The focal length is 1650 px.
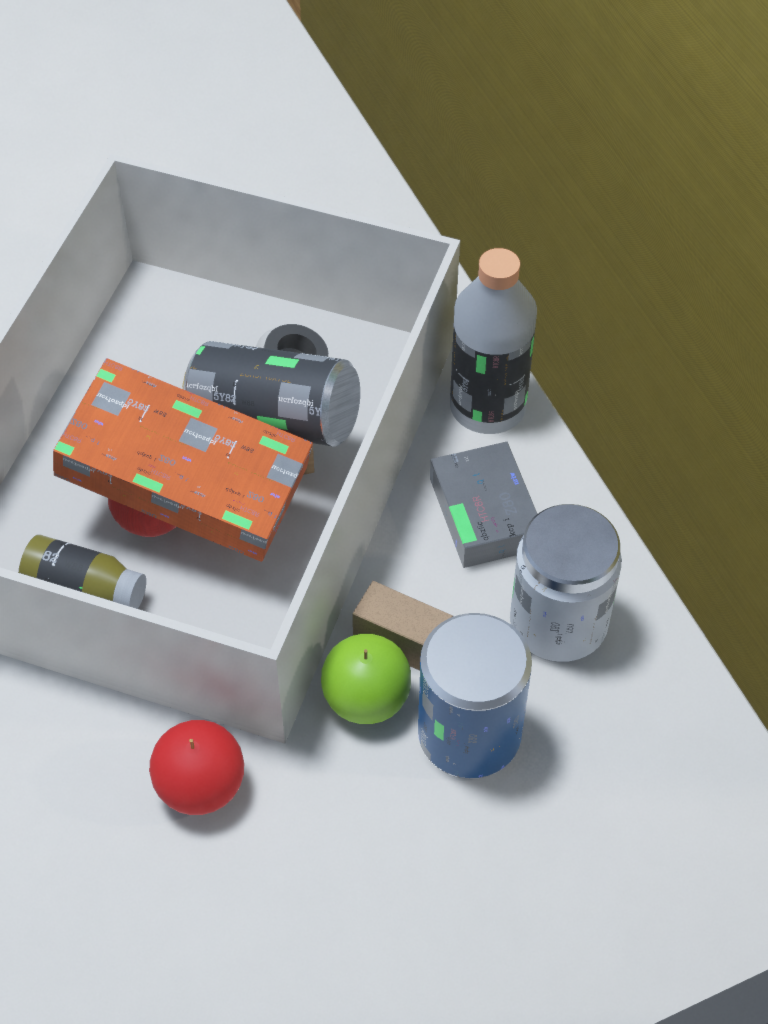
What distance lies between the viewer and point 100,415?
3.953 feet

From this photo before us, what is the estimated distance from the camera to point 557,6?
1.732 metres

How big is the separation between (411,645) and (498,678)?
11.9 cm

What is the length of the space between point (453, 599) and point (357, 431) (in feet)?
0.572

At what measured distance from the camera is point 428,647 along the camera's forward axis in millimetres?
1096

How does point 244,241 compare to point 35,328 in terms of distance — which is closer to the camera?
point 35,328

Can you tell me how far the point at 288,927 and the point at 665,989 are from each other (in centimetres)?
25.1

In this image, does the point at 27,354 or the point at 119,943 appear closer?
the point at 119,943

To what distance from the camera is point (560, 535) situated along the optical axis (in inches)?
45.24

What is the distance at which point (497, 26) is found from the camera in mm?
1893

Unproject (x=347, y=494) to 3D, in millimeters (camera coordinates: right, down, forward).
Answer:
(-26, -12, 1155)

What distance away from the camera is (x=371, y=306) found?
1.385 meters

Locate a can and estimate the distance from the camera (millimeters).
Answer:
(473,694), 1076 millimeters

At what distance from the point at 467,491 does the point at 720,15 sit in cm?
50.8

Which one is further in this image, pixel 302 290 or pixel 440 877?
pixel 302 290

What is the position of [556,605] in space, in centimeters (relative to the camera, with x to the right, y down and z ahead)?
(12.0, 6.5, 114.8)

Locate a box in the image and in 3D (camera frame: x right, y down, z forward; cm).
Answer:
(397, 619), at (1.0, 7.8, 119.0)

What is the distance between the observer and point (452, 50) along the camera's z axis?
2045mm

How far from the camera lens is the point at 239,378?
1234 mm
